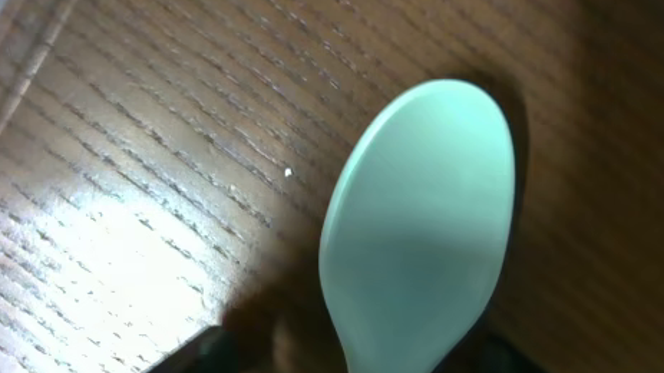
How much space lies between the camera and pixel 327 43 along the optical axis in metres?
0.086

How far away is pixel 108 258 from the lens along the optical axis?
9.6cm

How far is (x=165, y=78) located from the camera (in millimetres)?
89

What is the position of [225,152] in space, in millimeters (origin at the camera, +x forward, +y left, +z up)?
(91, 20, 7)

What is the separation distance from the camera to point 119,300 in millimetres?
98

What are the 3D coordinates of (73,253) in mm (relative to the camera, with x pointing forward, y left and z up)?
(96, 53, -14)

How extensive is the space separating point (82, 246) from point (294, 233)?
44mm

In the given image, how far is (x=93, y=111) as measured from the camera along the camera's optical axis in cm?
9.1

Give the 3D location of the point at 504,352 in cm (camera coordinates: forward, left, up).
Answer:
(8.1, -3.1, -2.9)

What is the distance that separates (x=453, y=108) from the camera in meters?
0.079

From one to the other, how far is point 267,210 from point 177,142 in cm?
2.2

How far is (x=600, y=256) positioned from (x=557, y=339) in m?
0.020

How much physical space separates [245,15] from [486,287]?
0.219ft

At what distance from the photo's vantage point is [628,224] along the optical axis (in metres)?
0.090

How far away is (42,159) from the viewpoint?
9.3 cm

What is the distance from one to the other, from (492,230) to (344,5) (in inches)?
1.91

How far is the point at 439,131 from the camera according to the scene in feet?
0.262

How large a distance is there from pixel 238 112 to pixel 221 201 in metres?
0.018
